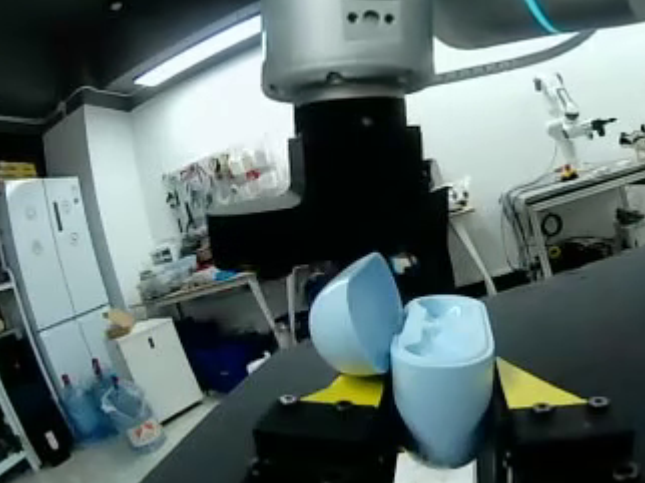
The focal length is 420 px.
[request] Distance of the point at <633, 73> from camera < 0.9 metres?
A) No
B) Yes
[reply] A
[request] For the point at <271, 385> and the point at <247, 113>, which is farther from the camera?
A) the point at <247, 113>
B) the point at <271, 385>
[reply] A
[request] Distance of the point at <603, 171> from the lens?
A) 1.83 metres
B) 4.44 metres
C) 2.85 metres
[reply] A
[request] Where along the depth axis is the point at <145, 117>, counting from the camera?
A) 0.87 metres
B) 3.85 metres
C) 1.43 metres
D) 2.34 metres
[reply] B
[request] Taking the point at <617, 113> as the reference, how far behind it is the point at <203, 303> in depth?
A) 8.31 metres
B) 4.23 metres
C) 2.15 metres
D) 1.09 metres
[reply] D
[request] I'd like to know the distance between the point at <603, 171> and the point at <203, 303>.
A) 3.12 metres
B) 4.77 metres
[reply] A
